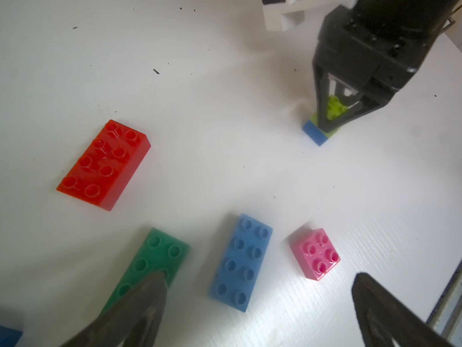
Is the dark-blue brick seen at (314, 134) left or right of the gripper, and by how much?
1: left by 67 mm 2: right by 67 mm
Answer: 2
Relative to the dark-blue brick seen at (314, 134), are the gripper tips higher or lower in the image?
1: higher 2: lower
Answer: 2
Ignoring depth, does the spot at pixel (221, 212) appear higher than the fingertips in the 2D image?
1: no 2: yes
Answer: 2
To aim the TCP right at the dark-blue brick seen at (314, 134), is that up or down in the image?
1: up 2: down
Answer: 1
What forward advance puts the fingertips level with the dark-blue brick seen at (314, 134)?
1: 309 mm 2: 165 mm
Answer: 2
